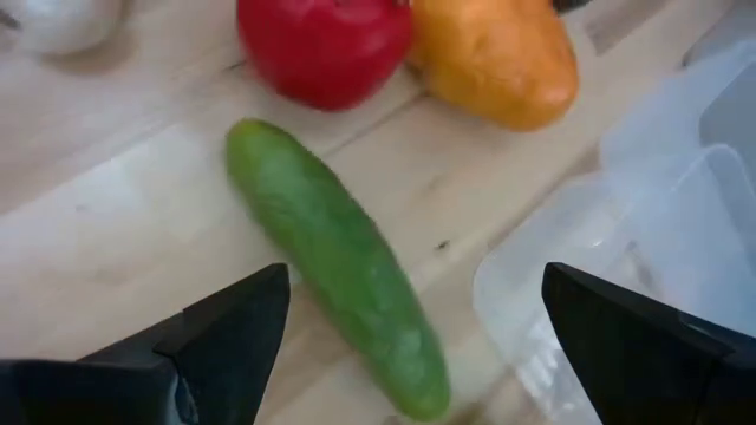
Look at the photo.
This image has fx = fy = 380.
Input: From the camera's viewpoint, on which side of the green cucumber is the orange fruit @ (496, 59) not located: left or right?
Output: left
Input: Suppose the green cucumber is centered in the frame; which way should the camera turn to center the orange fruit @ (496, 59) instead, left or right?
Output: right
